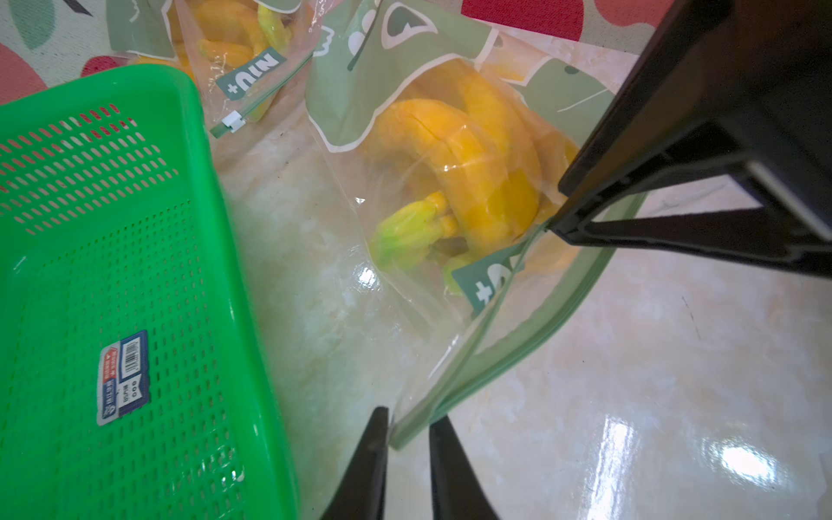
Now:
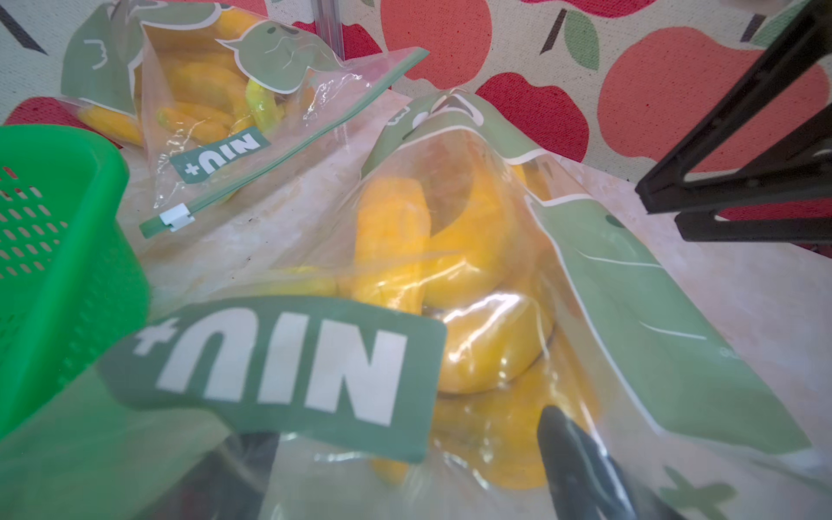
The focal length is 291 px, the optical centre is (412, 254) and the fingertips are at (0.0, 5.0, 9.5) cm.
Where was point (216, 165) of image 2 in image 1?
[248, 83]
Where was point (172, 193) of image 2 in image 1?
[223, 108]
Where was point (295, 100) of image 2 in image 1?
[299, 18]
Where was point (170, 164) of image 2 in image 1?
[217, 85]
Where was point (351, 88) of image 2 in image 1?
out of view
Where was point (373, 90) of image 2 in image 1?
out of view
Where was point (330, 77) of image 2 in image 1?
out of view
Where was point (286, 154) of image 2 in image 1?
[300, 64]
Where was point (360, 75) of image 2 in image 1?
out of view
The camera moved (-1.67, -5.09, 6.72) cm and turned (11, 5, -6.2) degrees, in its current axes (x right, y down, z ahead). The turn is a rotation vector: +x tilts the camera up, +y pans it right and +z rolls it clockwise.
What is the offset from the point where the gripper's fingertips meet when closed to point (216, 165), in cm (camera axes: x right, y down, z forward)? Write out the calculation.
In image 1: (248, 83)
Lens distortion: small, but non-square pixels can throw off triangulation
Depth by eye ≈ 20.8 cm
Right of the camera ≈ -14.0 cm
Down from the camera ≈ -6.0 cm
Offset = (right, down, depth) - fingertips = (-14.0, -6.0, 20.8) - (0.0, 5.0, 9.5) = (-14.0, -11.0, 11.3) cm
Between the fingers? no
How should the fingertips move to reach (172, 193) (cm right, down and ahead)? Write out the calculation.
In image 1: (223, 108)
Lens distortion: small, but non-square pixels can throw off triangulation
Depth by eye ≈ 19.0 cm
Right of the camera ≈ -15.7 cm
Down from the camera ≈ -3.8 cm
Offset = (right, down, depth) - fingertips = (-15.7, -3.8, 19.0) - (0.0, 5.0, 9.5) = (-15.7, -8.8, 9.5) cm
Between the fingers? no
